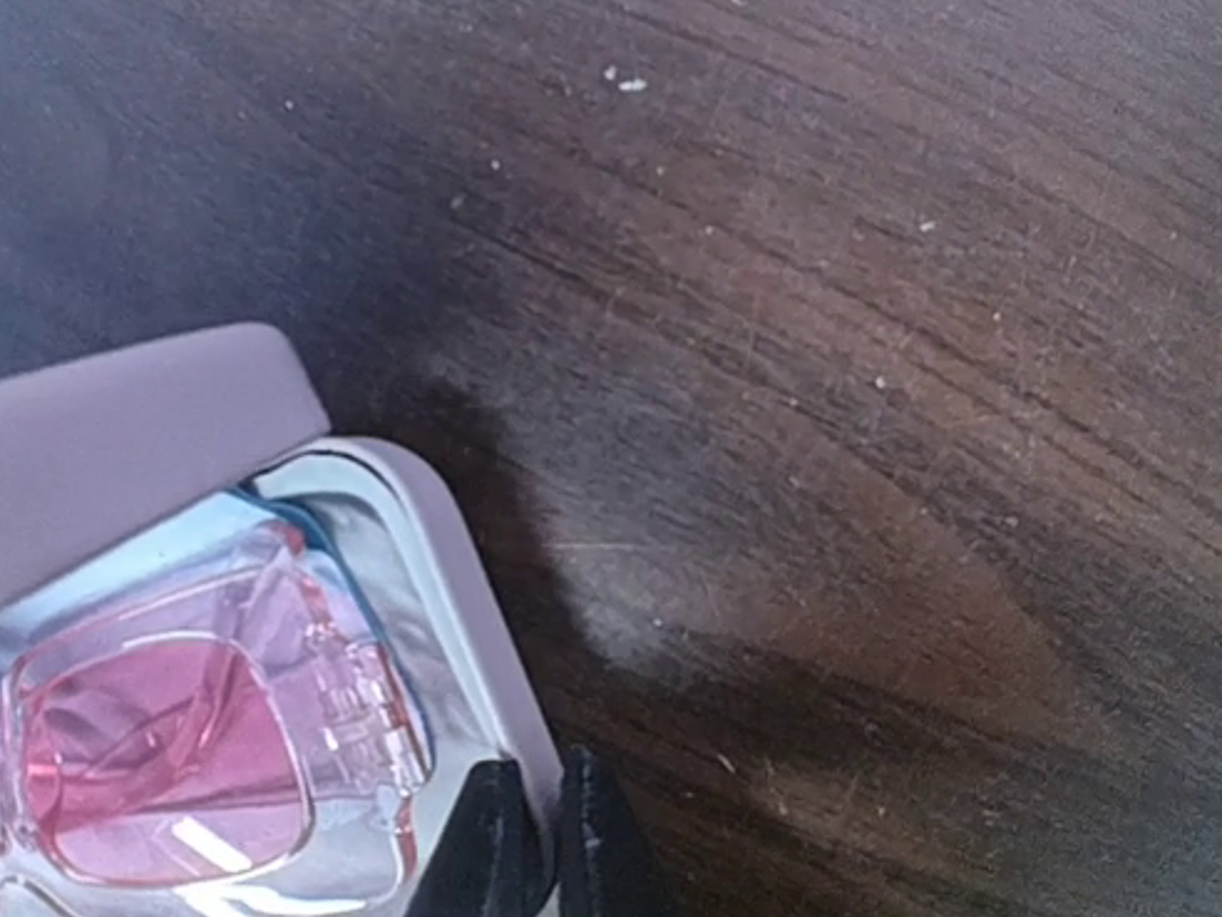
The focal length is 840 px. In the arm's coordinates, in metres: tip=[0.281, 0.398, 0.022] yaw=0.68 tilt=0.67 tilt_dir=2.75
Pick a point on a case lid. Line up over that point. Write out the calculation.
Case lid: at (3, 468)
Where the gripper would land: (542, 794)
Offset right in the image ≈ -0.031 m
Offset up in the image ≈ 0.039 m
Image right, in the arm's axes = (cos(yaw), sin(yaw)) = (cos(0.68), sin(0.68)) = (0.778, 0.629)
Image up, in the arm's axes = (-sin(yaw), cos(yaw)) = (-0.629, 0.778)
Move = offset right * image right + offset up * image up = -0.031 * (0.778, 0.629) + 0.039 * (-0.629, 0.778) = (-0.049, 0.011) m
New position = tip + move = (0.281, 0.398) + (-0.049, 0.011) = (0.232, 0.409) m
Length of the move = sqrt((-0.049)^2 + 0.011^2) = 0.050 m
Lined up already (within 0.02 m)? 0.050 >= 0.02, so no
